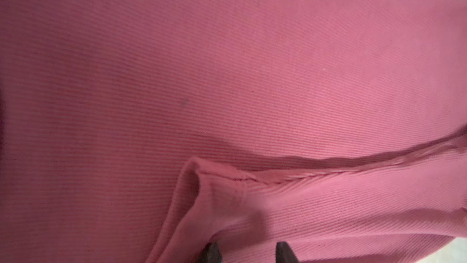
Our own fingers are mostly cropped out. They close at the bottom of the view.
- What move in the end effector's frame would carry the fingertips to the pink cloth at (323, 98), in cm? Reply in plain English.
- The fingertips will meet the pink cloth at (323, 98) after a gripper-frame move of 4.9 cm to the right, 6.2 cm up and 5.1 cm forward.
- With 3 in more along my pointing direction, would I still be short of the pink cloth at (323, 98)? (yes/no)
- No.
